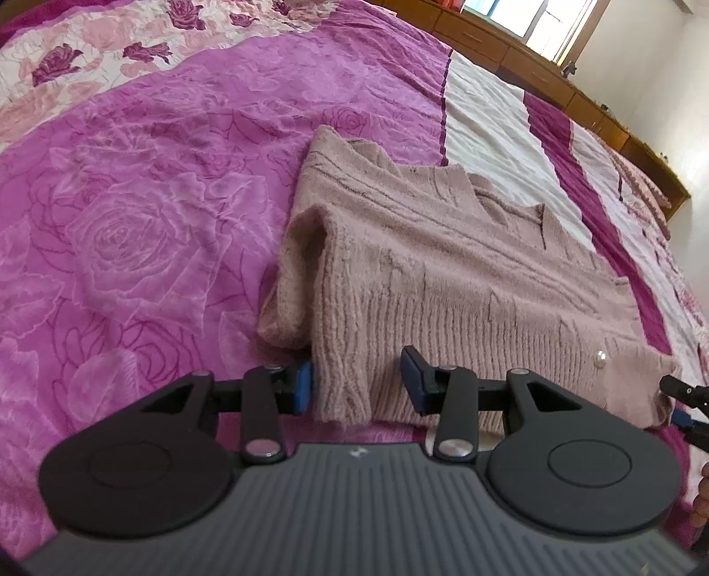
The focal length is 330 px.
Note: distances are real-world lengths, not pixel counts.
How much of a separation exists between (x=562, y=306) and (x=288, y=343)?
0.824 ft

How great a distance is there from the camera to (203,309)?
0.16 m

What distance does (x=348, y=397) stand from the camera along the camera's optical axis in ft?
0.45

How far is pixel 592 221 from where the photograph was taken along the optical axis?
20.97 inches

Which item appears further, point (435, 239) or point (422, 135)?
point (422, 135)

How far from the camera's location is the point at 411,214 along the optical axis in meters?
0.27

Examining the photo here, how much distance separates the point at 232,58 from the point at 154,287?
449 mm

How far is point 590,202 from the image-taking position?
60.7 cm

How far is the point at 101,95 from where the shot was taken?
24.9 centimetres

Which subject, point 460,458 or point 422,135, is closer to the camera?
point 460,458

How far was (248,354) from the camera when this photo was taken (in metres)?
0.16

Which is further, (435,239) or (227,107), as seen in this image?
(227,107)

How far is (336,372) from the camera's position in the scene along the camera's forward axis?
13.5 cm

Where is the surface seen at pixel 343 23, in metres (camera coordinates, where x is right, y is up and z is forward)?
(-0.049, 0.761, 0.799)

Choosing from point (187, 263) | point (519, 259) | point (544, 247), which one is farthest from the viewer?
point (544, 247)

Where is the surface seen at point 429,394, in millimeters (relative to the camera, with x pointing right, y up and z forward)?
(22, -38, 97)

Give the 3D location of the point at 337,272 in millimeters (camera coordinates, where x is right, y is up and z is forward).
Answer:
(-11, 0, 156)

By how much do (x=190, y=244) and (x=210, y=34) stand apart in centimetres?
60.1

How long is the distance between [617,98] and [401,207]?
3.29m

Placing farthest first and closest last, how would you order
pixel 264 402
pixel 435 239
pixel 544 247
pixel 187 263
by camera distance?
pixel 544 247 → pixel 435 239 → pixel 187 263 → pixel 264 402

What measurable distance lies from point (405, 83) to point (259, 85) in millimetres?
390

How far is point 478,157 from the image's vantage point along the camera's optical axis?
1.577 feet

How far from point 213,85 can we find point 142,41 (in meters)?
0.23
